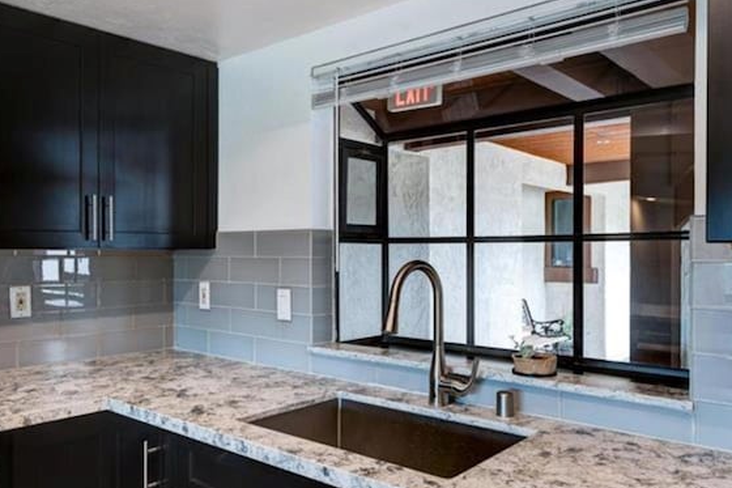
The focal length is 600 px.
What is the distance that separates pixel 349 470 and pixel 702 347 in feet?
2.77

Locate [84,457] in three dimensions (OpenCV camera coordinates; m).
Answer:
(-0.83, 0.63, 1.72)

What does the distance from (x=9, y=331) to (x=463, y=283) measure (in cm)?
166

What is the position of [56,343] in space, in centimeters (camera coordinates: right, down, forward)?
(-120, 39, 228)

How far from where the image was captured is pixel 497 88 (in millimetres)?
2031

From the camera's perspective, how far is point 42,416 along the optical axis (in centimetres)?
162

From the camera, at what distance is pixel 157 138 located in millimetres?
2297

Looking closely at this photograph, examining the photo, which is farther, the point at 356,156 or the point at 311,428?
the point at 356,156

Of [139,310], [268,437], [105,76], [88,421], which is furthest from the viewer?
[139,310]

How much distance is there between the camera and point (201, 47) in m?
2.33

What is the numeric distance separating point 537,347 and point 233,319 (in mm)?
1199

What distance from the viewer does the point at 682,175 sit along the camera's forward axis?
1.70m

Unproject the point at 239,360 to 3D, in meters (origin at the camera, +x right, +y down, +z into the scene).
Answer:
(-0.51, 0.47, 2.38)

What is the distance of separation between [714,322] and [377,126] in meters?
1.39

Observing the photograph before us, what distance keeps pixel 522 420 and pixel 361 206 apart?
1.03m

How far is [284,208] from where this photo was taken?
226 cm

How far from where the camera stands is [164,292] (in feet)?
8.65

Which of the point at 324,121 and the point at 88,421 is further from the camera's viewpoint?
the point at 324,121

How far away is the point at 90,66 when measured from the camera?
2.10 meters

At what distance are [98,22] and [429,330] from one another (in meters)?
1.62

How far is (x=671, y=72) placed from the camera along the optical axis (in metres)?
1.68

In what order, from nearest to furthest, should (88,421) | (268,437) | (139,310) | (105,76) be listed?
1. (268,437)
2. (88,421)
3. (105,76)
4. (139,310)

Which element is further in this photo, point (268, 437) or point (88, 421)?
point (88, 421)
